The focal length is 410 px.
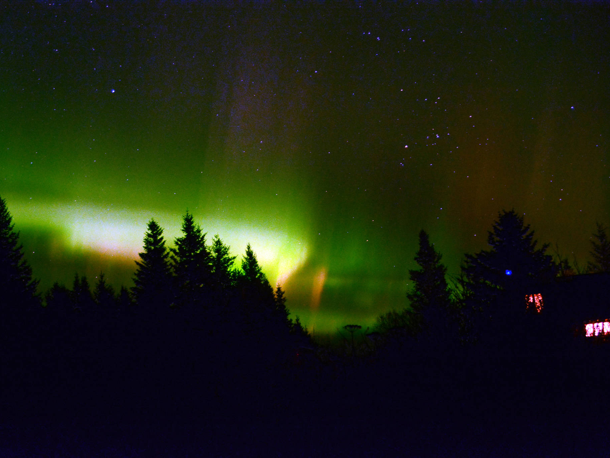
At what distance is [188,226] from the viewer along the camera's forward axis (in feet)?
141

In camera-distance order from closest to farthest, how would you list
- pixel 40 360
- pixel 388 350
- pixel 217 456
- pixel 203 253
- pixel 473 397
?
pixel 217 456 < pixel 473 397 < pixel 388 350 < pixel 40 360 < pixel 203 253

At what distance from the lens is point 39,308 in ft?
49.6

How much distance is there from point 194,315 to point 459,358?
7.16 m

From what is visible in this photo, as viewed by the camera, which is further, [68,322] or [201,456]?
[68,322]

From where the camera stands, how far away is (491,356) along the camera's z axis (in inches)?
331

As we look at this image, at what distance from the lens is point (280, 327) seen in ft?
45.4

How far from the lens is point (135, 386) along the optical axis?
10.3 meters

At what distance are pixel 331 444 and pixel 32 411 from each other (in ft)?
27.4

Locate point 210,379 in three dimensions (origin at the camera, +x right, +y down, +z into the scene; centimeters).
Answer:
(-236, 376, 1013)

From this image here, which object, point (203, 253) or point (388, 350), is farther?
point (203, 253)

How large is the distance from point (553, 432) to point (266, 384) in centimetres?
594

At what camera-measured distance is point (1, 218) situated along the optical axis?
34960 mm

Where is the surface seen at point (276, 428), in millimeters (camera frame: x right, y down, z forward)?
(-549, 3789, 7720)

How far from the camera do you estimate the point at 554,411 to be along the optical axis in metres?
7.17

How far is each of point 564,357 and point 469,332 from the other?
176 centimetres

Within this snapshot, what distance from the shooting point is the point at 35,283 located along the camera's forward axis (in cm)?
3354

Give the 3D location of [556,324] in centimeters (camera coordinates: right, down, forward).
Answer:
(521, 199, 862)

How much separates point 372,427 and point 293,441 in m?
1.45

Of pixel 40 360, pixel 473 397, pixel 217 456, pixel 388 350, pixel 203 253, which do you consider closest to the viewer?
pixel 217 456

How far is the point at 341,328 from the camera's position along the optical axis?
1221 centimetres

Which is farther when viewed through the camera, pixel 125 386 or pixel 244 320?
pixel 244 320

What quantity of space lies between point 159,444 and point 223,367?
10.8 feet
